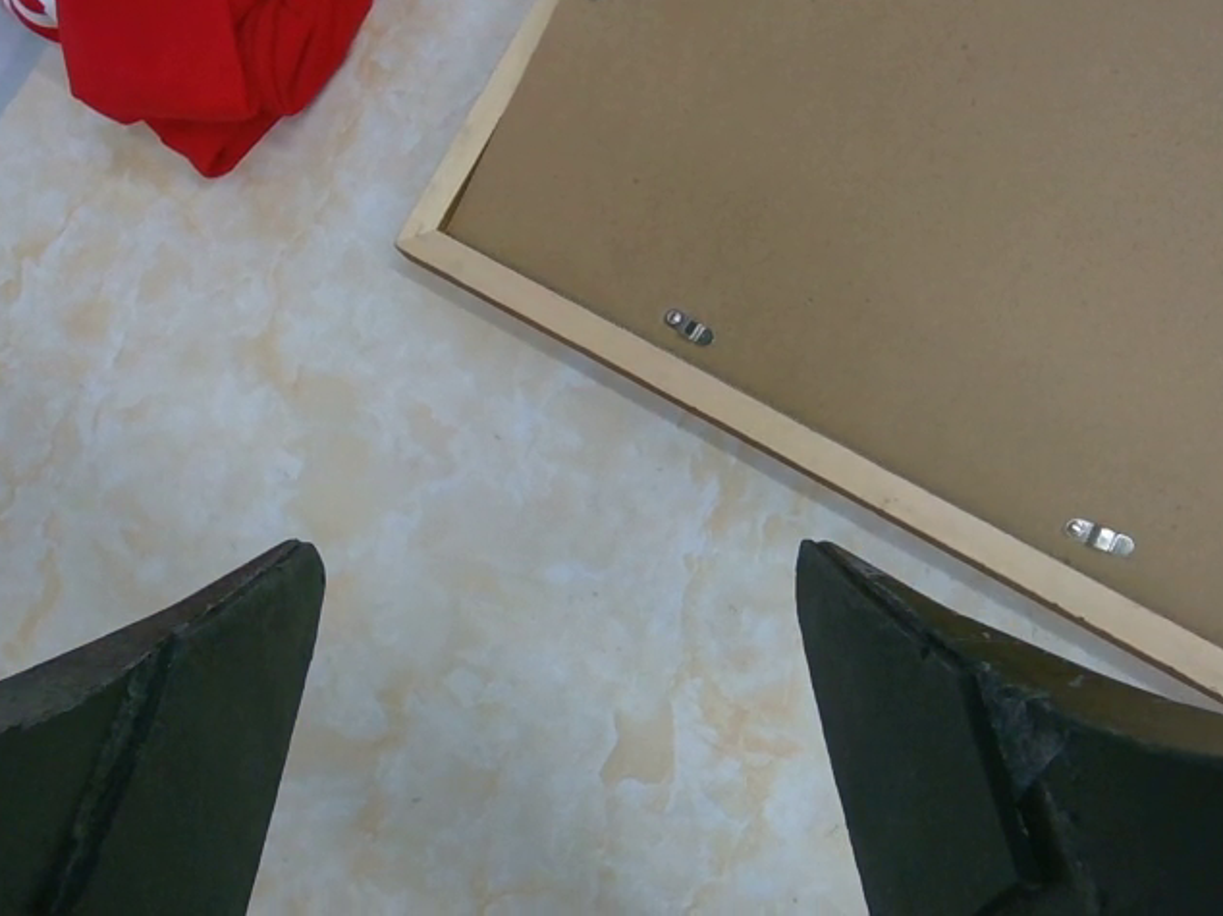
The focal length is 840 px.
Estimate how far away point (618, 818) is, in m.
0.34
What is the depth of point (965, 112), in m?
0.34
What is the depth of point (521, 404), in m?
0.37
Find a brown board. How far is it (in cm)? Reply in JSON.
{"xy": [988, 203], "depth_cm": 33.9}
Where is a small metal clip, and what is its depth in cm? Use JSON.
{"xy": [1085, 531], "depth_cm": 31.8}
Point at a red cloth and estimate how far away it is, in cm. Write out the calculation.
Pixel: (203, 62)
Opposite edges: (70, 83), (325, 83)
Apparent size = 325 - 70 = 255 px
Physical size: about 10.9 cm
Distance = focal length * physical size / apparent size = 840 * 10.9 / 255 = 35.9 cm
